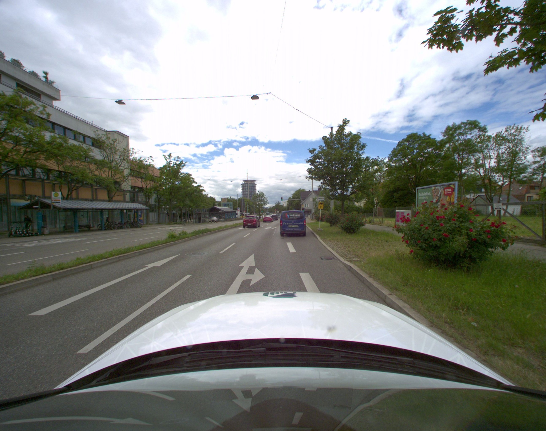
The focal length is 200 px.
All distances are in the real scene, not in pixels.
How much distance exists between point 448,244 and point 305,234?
10353 millimetres

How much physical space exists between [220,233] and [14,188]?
27783 mm

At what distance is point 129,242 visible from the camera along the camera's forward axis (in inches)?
495

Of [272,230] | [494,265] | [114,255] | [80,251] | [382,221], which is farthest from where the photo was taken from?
[382,221]

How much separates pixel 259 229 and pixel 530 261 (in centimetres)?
1863

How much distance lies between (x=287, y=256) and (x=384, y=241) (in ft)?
18.7

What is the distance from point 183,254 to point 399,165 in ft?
137

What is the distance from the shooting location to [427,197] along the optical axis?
14.3 meters

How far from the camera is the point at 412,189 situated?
38.9 metres

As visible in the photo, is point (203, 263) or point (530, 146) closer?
point (203, 263)

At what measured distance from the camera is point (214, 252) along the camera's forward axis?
853 centimetres

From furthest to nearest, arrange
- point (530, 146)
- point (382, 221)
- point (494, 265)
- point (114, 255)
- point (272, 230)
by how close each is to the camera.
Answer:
point (530, 146), point (382, 221), point (272, 230), point (114, 255), point (494, 265)

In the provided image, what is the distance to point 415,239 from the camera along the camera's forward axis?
198 inches

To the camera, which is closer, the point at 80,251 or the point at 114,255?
the point at 114,255

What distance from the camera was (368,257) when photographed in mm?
6490

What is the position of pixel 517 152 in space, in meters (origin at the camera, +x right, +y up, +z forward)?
(33.77, 8.52, 28.62)

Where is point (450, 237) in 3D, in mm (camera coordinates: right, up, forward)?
(3852, -502, 4539)

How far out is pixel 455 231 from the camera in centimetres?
466

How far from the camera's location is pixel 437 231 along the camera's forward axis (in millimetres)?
4724

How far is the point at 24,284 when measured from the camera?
4279 millimetres

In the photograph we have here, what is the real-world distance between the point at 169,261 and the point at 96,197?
40074 mm

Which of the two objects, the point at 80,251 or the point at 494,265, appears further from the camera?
the point at 80,251

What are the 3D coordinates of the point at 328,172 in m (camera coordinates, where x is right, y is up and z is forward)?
(3.83, 3.05, 15.07)
